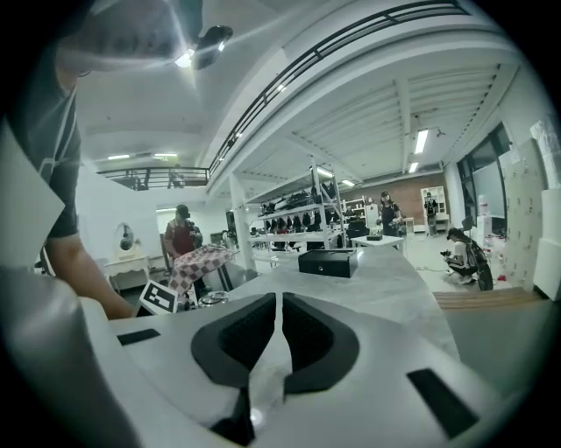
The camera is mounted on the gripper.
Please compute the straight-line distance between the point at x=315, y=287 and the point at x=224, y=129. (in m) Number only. 5.94
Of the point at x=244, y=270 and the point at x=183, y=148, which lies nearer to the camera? point at x=244, y=270
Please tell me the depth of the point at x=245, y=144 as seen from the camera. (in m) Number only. 2.30
